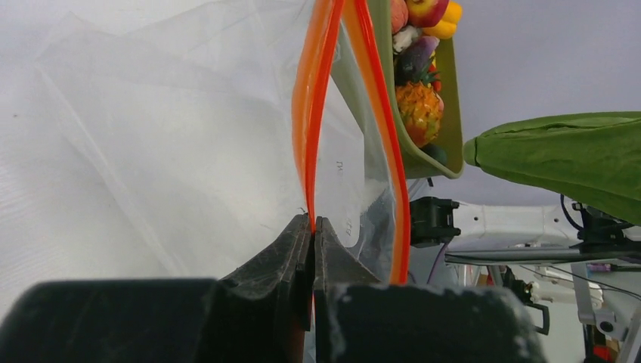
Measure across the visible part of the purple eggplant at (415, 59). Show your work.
Real size ≈ 4.6 cm
Opposite edges: (404, 51), (426, 68)
Apparent size = √((426 − 404)² + (68 − 51)²) = 28 px
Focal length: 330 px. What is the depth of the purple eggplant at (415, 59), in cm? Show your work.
Distance = focal length × real size ÷ apparent size = 330 × 4.6 ÷ 28 = 54.2 cm
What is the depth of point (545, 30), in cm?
62.5
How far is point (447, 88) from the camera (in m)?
0.64
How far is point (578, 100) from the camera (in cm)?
66.0
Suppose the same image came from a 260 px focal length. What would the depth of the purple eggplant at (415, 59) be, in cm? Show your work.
Distance = focal length × real size ÷ apparent size = 260 × 4.6 ÷ 28 = 42.7 cm
